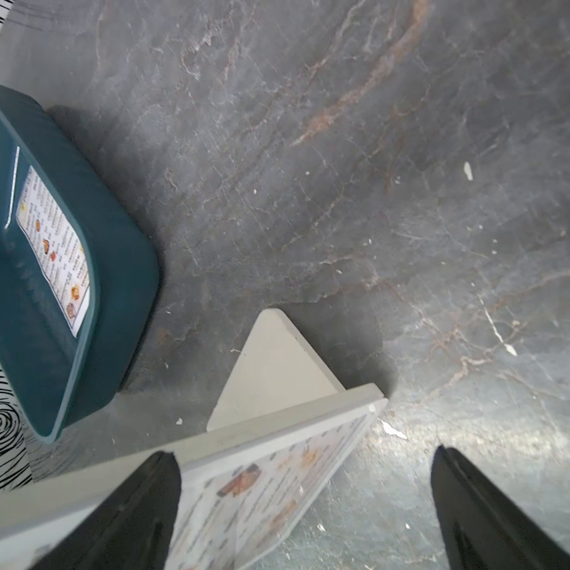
Operator: How far apart are the fingertips and the teal tray @ [81, 369]? Reply in plain English.
Robot: Something like 26.1 cm.
